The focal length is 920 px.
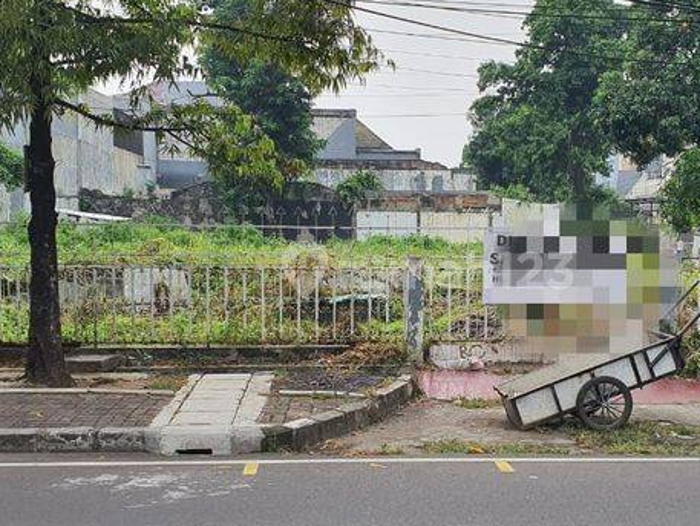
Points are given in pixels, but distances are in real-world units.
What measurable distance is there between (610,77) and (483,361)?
2351cm

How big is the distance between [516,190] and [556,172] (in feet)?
6.68

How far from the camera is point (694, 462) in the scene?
23.3 ft

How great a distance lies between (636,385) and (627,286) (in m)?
0.91

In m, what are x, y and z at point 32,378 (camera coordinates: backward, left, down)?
(-9.94, 3.29, 1.20)

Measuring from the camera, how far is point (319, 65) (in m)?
10.5

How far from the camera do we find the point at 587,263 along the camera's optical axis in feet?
27.9

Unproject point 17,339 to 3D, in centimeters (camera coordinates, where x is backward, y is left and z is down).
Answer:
(-1157, 401, 93)

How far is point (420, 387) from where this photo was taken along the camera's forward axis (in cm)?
1058

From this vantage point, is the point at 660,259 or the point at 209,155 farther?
the point at 209,155

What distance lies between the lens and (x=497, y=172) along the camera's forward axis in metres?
52.5

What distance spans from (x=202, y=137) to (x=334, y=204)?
27.1m

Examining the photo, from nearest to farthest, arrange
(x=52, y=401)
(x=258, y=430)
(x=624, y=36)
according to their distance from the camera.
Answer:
(x=258, y=430) < (x=52, y=401) < (x=624, y=36)

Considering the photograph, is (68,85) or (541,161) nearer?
(68,85)

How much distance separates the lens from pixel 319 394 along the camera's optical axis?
9.42 metres

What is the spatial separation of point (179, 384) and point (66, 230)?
1268 cm

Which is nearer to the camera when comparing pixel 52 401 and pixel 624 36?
pixel 52 401

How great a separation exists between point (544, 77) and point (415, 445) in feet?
119

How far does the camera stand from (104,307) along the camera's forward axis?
1141 cm

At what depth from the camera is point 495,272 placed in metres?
10.9

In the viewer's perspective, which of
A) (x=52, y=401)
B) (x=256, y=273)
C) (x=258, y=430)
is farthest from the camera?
(x=256, y=273)

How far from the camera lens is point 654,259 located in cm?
839

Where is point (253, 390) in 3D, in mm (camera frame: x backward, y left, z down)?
(-9749, 1001, 1327)
